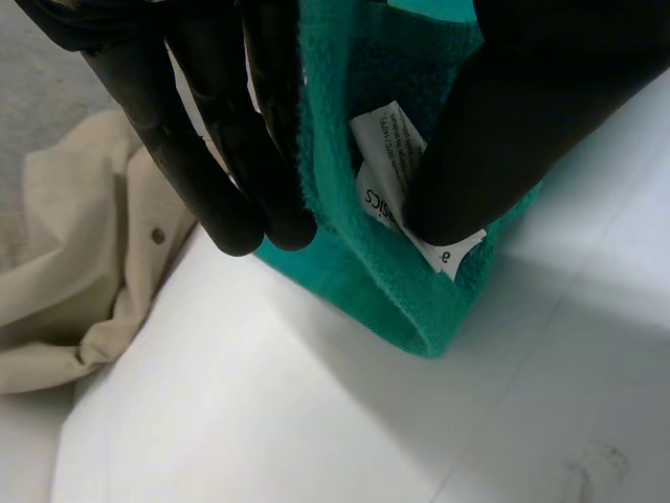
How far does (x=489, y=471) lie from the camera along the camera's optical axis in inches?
4.30

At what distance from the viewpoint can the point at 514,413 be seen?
113 mm

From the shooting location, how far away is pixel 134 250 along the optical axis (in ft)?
1.288

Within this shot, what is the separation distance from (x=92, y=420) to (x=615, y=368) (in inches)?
15.42

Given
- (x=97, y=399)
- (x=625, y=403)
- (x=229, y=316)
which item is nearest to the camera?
(x=625, y=403)

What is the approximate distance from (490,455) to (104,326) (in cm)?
37.5

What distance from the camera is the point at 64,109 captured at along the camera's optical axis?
1.618ft

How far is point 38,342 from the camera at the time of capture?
36.8 centimetres

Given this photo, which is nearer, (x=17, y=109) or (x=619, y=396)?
(x=619, y=396)

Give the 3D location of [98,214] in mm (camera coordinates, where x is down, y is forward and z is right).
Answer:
(-36, 365, -212)

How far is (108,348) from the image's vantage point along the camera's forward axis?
0.385 m

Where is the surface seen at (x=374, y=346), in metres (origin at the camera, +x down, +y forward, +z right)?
(0.037, 0.168, 0.016)

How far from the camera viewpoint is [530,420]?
110 millimetres

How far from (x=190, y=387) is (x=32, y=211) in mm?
221

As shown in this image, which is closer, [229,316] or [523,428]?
[523,428]

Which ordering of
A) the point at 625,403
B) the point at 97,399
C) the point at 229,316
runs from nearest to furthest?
the point at 625,403
the point at 229,316
the point at 97,399

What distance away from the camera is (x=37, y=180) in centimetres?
34.9

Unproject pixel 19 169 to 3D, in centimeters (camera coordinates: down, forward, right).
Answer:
(-10.3, 48.8, -38.0)

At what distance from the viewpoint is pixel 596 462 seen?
0.096 m

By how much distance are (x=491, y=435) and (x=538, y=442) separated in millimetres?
12

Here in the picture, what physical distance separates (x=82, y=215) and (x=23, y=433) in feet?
0.697

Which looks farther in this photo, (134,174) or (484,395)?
(134,174)

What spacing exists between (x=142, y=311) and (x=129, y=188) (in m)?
0.121
